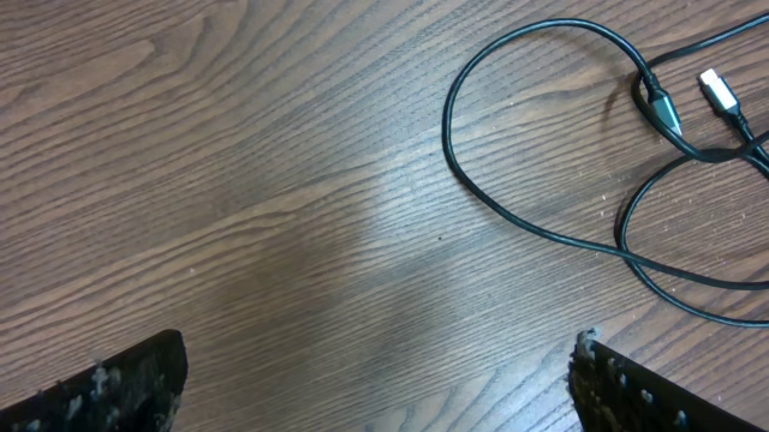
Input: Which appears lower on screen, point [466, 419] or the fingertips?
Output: Point [466, 419] is lower in the frame.
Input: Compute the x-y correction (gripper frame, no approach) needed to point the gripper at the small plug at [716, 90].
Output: Move 216 millimeters to the right and 36 millimeters up.
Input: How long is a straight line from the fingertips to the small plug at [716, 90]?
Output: The gap is 291 millimeters.
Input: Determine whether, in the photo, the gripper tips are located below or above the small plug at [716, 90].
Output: The gripper tips appear below the small plug at [716, 90] in the photo.
